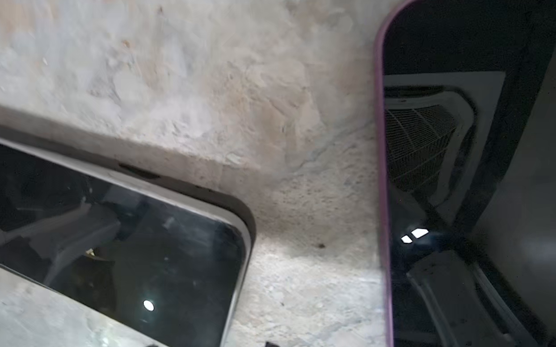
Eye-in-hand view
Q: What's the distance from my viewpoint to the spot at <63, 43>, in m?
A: 0.107 m
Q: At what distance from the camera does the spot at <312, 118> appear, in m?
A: 0.112 m
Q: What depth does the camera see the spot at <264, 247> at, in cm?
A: 12.7 cm
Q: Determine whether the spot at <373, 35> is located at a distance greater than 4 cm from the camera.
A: yes
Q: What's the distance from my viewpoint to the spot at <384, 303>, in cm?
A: 13.0 cm
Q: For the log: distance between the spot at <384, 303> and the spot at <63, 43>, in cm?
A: 16.2 cm
